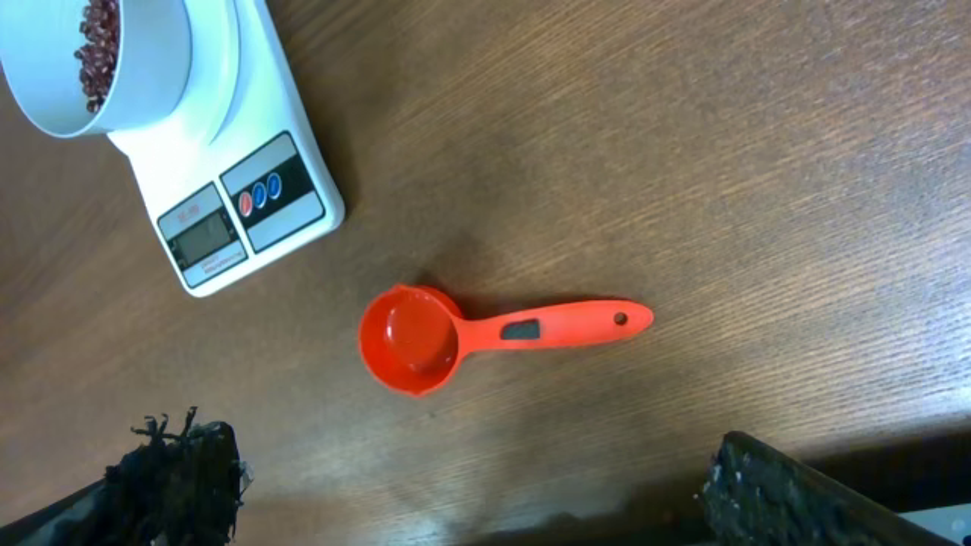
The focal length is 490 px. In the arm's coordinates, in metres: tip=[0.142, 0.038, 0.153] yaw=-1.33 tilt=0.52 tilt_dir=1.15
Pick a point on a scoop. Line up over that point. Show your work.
Scoop: at (416, 335)
Spot straight below the gripper: (617, 309)
Offset right in the image ≈ -0.109 m
Offset up in the image ≈ -0.023 m
Image right, in the arm's axes = (cos(yaw), sin(yaw)) = (cos(-1.33), sin(-1.33)) = (0.238, -0.971)
Image up, in the arm's axes = (-sin(yaw), cos(yaw)) = (0.971, 0.238)
Move = offset right × image right + offset up × image up = -0.109 × (0.238, -0.971) + (-0.023) × (0.971, 0.238) = (-0.048, 0.100) m
Goal = tip + move = (0.142, 0.038) + (-0.048, 0.100) = (0.094, 0.138) m
Length of the move = √((-0.048)² + 0.100²) = 0.111 m
Lined up before the move (within 0.02 m)? 0.111 ≥ 0.02, so no
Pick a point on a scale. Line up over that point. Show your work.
Scale: at (240, 196)
Spot straight below the gripper: (617, 309)
Offset right in the image ≈ -0.236 m
Offset up in the image ≈ 0.056 m
Image right, in the arm's axes = (cos(yaw), sin(yaw)) = (cos(-1.33), sin(-1.33)) = (0.238, -0.971)
Image up, in the arm's axes = (-sin(yaw), cos(yaw)) = (0.971, 0.238)
Move = offset right × image right + offset up × image up = -0.236 × (0.238, -0.971) + 0.056 × (0.971, 0.238) = (-0.002, 0.242) m
Goal = tip + move = (0.142, 0.038) + (-0.002, 0.242) = (0.140, 0.280) m
Length of the move = √((-0.002)² + 0.242²) = 0.242 m
Lined up before the move (within 0.02 m)? 0.242 ≥ 0.02, so no
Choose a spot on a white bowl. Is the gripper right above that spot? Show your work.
White bowl: at (41, 38)
Spot straight below the gripper: (617, 309)
Offset right in the image ≈ -0.342 m
Offset up in the image ≈ 0.152 m
Image right, in the arm's axes = (cos(yaw), sin(yaw)) = (cos(-1.33), sin(-1.33)) = (0.238, -0.971)
Image up, in the arm's axes = (-sin(yaw), cos(yaw)) = (0.971, 0.238)
Move = offset right × image right + offset up × image up = -0.342 × (0.238, -0.971) + 0.152 × (0.971, 0.238) = (0.066, 0.368) m
Goal = tip + move = (0.142, 0.038) + (0.066, 0.368) = (0.208, 0.406) m
Length of the move = √(0.066² + 0.368²) = 0.374 m
Lined up (within 0.02 m)? 0.374 ≥ 0.02, so no
